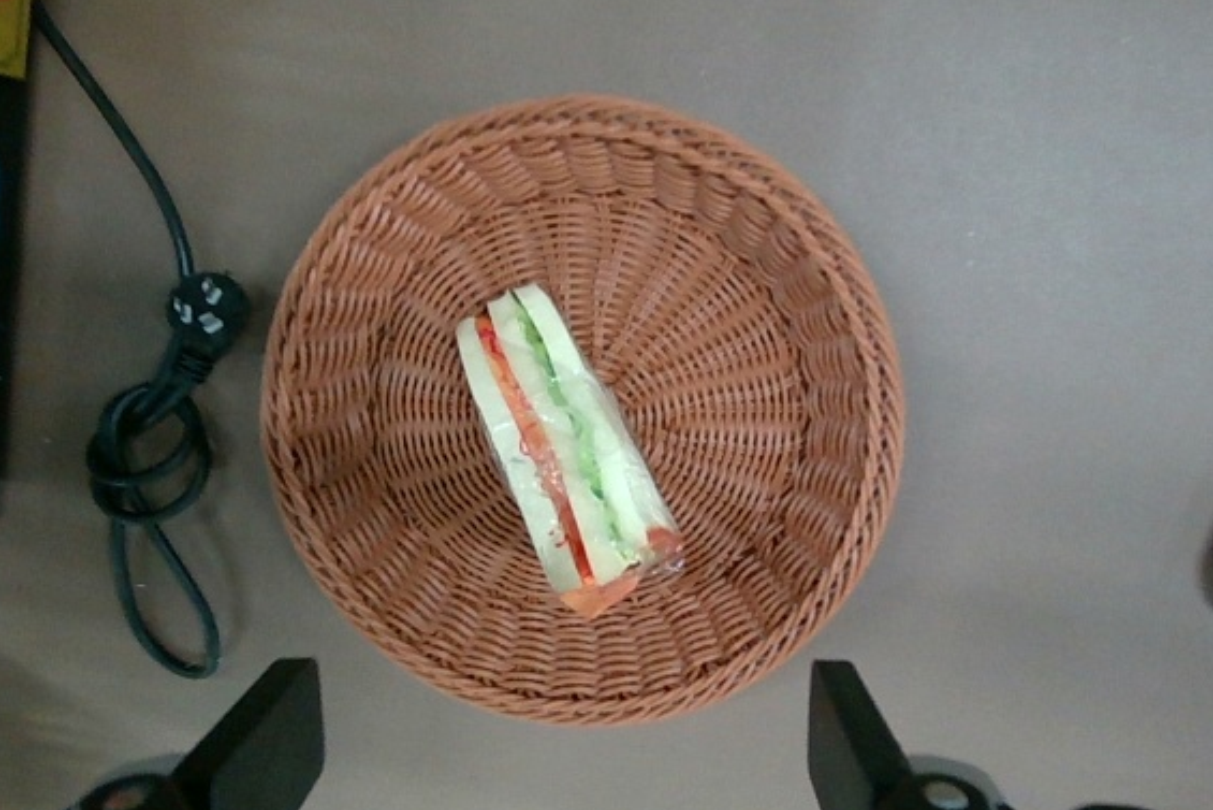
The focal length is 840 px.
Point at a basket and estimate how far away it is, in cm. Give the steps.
Location: (780, 310)
Opposite edges: (260, 411), (902, 411)
Apparent size = 902 - 260 = 642 px
Real size ≈ 28.9 cm
Distance from the camera = focal length × real size / apparent size = 840 × 28.9 / 642 = 37.8 cm
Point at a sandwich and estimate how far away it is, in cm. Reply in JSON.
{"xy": [567, 447], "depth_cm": 33.6}
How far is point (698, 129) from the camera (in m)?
0.345
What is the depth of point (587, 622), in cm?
44.0
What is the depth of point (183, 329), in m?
0.399
